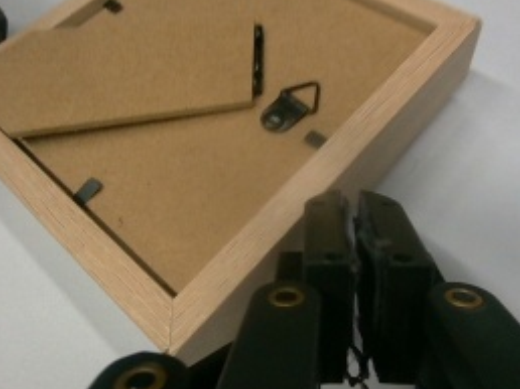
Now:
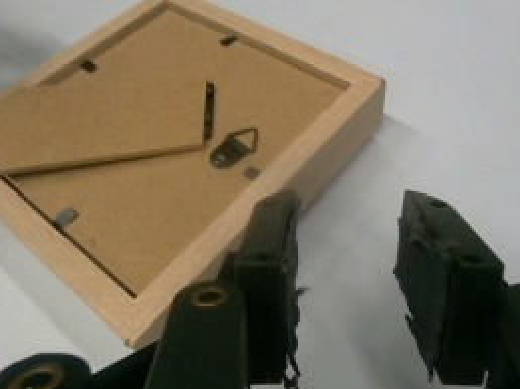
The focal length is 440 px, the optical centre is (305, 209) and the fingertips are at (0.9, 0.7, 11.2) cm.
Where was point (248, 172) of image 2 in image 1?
[310, 137]
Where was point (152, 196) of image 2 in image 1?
[191, 166]
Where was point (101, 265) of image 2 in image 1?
[132, 252]
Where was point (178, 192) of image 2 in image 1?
[223, 161]
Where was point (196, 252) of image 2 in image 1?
[250, 240]
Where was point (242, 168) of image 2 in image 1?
[302, 132]
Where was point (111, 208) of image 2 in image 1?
[143, 180]
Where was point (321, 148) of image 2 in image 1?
[403, 108]
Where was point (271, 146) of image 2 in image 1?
[337, 104]
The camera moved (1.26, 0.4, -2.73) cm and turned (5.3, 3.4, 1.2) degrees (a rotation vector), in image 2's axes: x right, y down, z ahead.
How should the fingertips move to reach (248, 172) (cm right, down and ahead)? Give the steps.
Same point in image 1: (310, 137)
Lens distortion: small
Corrected for the turn = (310, 137) rotated by (-5.3, -3.4, -1.2) degrees = (283, 178)
Shift in x = 283 − 248 = 35 px
Pixels from centre = 283 − 305 = -22 px
Depth = (focal length × move right − pixels from centre × move ahead) ÷ shift = (440 × 1.26 − (-22) × (-2.73)) ÷ 35 = (554.4 − 60.06) ÷ 35 = 494.34 ÷ 35 = 14.1 cm
Right of the camera = (x − centre x) × depth ÷ focal length = (248 − 305) × 14.1 ÷ 440 = -1.8 cm
Down from the camera = (y − centre y) × depth ÷ focal length = (172 − 209) × 14.1 ÷ 440 = -1.2 cm
Offset = (right, down, depth) − fingertips = (-1.8, -1.2, 14.1) − (0.9, 0.7, 11.2) = (-2.7, -1.9, 2.9) cm
Between the fingers? no
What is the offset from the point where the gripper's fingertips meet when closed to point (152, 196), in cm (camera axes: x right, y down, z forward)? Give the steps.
Same point in image 1: (191, 166)
Lens distortion: small
Corrected for the turn = (191, 166) rotated by (-5.3, -3.4, -1.2) degrees = (163, 209)
Shift in y = 209 − 196 = 13 px
Pixels from centre = 209 − 209 = 0 px
Depth = (focal length × move down − pixels from centre × move ahead) ÷ shift = (440 × 0.4 − 0 × (-2.73)) ÷ 13 = (176 − 0) ÷ 13 = 176 ÷ 13 = 13.5 cm
Right of the camera = (x − centre x) × depth ÷ focal length = (152 − 305) × 13.5 ÷ 440 = -4.7 cm
Down from the camera = (y − centre y) × depth ÷ focal length = (196 − 209) × 13.5 ÷ 440 = -0.4 cm
Offset = (right, down, depth) − fingertips = (-4.7, -0.4, 13.5) − (0.9, 0.7, 11.2) = (-5.6, -1.1, 2.3) cm
Between the fingers? no
